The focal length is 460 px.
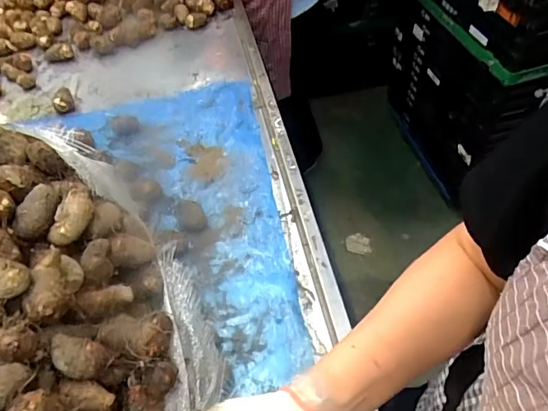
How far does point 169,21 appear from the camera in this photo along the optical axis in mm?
1012

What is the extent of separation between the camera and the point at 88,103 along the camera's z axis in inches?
35.78

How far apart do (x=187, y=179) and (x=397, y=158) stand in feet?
3.995

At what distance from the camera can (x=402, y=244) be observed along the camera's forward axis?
64.63 inches

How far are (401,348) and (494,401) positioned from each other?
7.9 centimetres

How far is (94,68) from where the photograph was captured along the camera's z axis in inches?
38.73

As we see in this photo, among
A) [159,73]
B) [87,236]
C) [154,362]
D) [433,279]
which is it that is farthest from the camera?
[159,73]

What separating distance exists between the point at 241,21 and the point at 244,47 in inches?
4.09

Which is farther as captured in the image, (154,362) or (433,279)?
(154,362)

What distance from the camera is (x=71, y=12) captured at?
1.078 metres

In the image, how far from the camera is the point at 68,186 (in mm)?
505

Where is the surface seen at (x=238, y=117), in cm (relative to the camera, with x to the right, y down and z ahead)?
(-6.4, -15.9, 82.8)

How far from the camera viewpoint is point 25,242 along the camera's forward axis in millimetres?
469

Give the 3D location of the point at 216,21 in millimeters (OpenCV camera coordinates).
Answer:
(-127, -409, 1013)

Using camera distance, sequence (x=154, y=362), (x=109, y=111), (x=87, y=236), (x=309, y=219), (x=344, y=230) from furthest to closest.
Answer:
(x=344, y=230)
(x=109, y=111)
(x=309, y=219)
(x=87, y=236)
(x=154, y=362)

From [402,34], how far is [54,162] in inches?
49.75

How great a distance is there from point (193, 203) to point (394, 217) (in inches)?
45.79

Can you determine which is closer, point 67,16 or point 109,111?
point 109,111

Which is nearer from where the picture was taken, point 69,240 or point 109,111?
point 69,240

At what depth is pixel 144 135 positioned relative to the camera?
0.807 meters

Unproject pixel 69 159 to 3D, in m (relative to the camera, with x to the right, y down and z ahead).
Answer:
(-0.223, -0.050, 0.499)

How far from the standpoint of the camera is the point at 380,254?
5.247ft

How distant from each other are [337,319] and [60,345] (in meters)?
0.318
